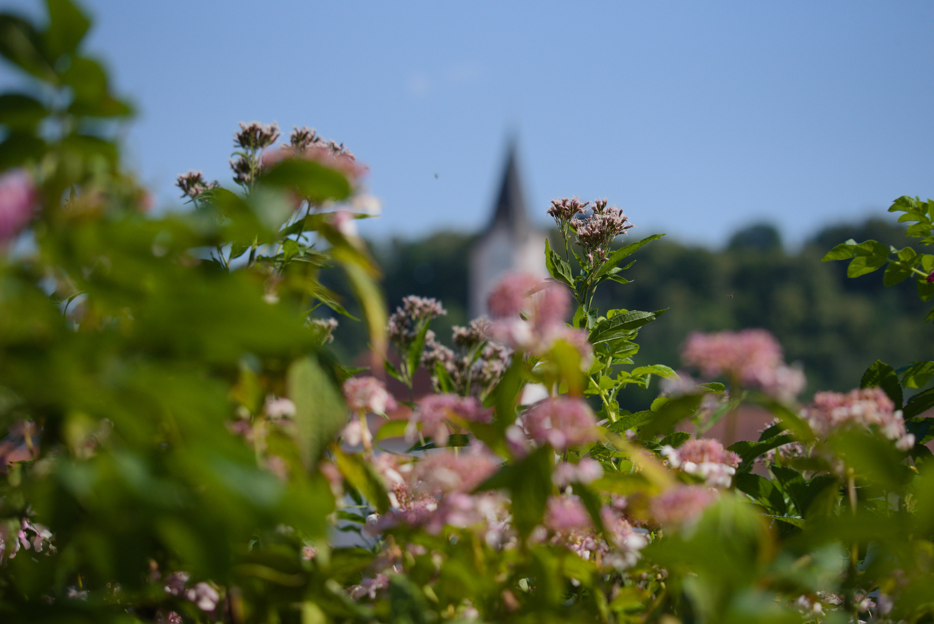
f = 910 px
Prompt: Is the gap between the camera and the flower bud cluster seen at (858, 414) smaller than 1 m?
Response: yes

Prompt: The pink flower cluster seen at (744, 360) is how far from the green leaf seen at (315, 407)? (Unit: meters) Leave out the unit.
Response: 0.236

Prompt: Okay, the spot at pixel (307, 423) versus the spot at pixel (58, 367): which one's closer to the camera?
Response: spot at pixel (58, 367)

Prompt: What's the range from the camera to the pink flower cluster seen at (744, 360)? (Unit: meters) Leave out the unit.
Response: 0.507

Prompt: From the camera, how far is the green leaf seen at (315, 407)? (Unit: meters) Leave out the unit.
Response: 0.474

Prompt: What is the distance between the camera and the spot at pixel (776, 392)? (Unit: meters) Leave out the unit.
Response: 0.500

Prompt: Depth estimate for the spot at pixel (243, 387), please. (Unit: meters) Leave out the unit.
Response: 0.509

Prompt: In the actual world, the spot at pixel (776, 392) is how far from the flower bud cluster seen at (858, 414)? (Unit: meters) Leave out the unit.
Response: 0.060

